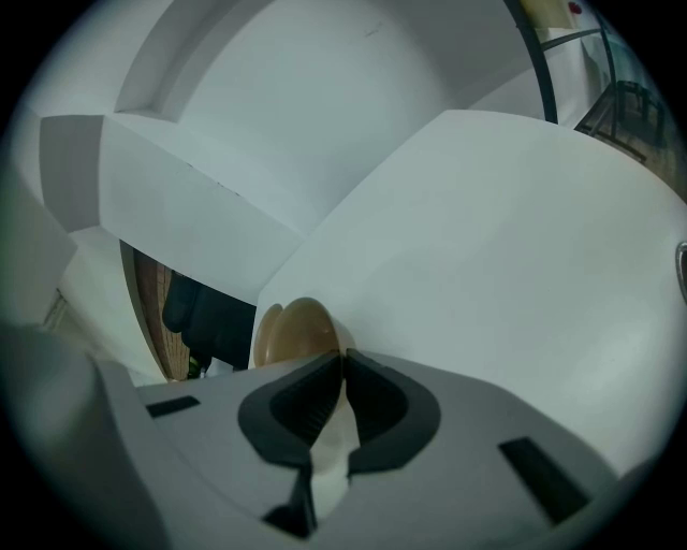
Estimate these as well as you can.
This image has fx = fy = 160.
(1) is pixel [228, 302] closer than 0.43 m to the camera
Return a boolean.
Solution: false
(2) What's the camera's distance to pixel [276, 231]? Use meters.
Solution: 0.422 m
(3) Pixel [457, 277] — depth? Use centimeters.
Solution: 13.2 cm
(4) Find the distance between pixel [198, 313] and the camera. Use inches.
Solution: 25.2 in
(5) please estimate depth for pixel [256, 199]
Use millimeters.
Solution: 361 mm
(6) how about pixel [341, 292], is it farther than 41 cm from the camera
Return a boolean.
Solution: false
